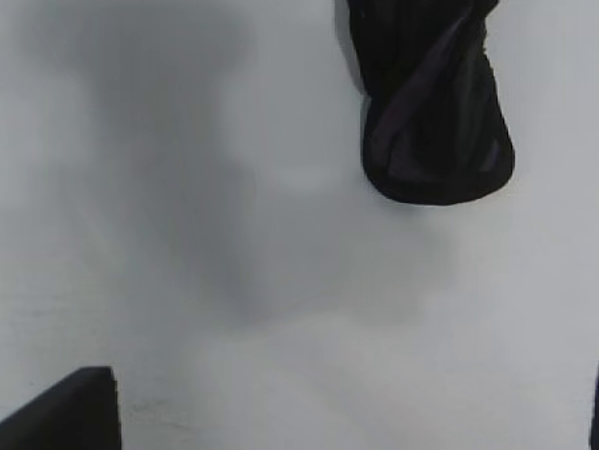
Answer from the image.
Question: I'd like the distance from the camera to pixel (75,75).
a) 151 millimeters
b) 299 millimeters
Answer: b)

Question: Distance of pixel (311,127) from the lens?
a) 788 millimeters
b) 460 millimeters
c) 157 millimeters
d) 269 millimeters
Answer: d)

Question: Is pixel (471,275) less than 500 millimeters away from where the picture was taken?
a) Yes
b) No
Answer: a)

Question: What's the range from the camera to pixel (71,335)?
a) 66 millimeters
b) 143 millimeters
c) 31 millimeters
d) 307 millimeters
Answer: d)

Question: Please report the distance between the lens and pixel (135,323).
a) 179 millimeters
b) 108 millimeters
c) 65 millimeters
d) 297 millimeters
Answer: d)

Question: Can you measure pixel (311,127) to pixel (135,323)?
a) 56 millimeters
b) 228 millimeters
c) 113 millimeters
d) 458 millimeters
Answer: c)

Question: For this image, determine the depth of pixel (336,204).
a) 472 millimeters
b) 267 millimeters
Answer: b)

Question: depth of pixel (342,26)
a) 66 millimeters
b) 263 millimeters
c) 131 millimeters
d) 525 millimeters
Answer: b)

